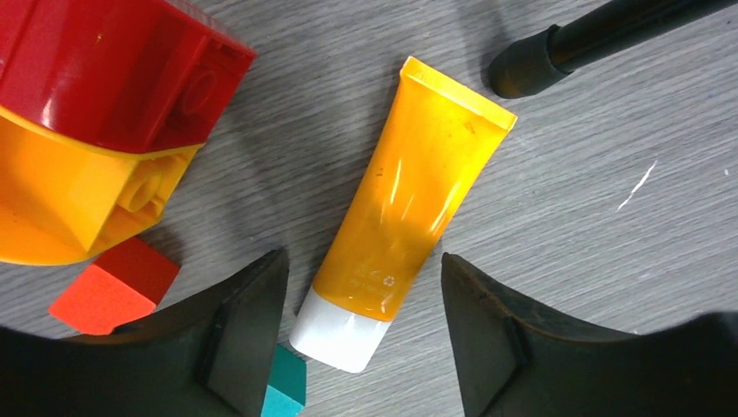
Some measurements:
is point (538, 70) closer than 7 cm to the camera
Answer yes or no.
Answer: no
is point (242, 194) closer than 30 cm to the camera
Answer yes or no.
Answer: yes
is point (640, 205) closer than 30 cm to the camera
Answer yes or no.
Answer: yes
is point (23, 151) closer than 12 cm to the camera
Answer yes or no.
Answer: yes
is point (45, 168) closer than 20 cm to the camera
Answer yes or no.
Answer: yes
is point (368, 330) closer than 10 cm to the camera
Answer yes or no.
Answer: no
